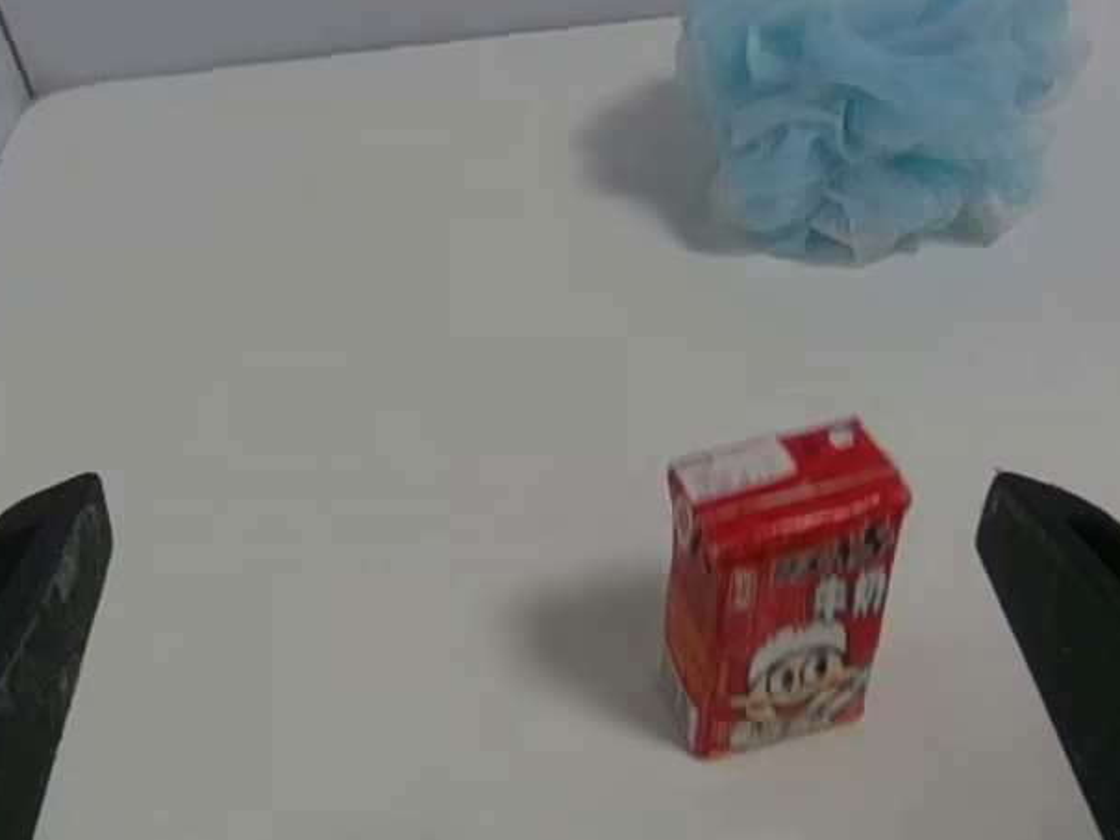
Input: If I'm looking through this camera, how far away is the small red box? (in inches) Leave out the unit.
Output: 10.4
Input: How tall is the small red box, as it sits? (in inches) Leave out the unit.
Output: 3.5
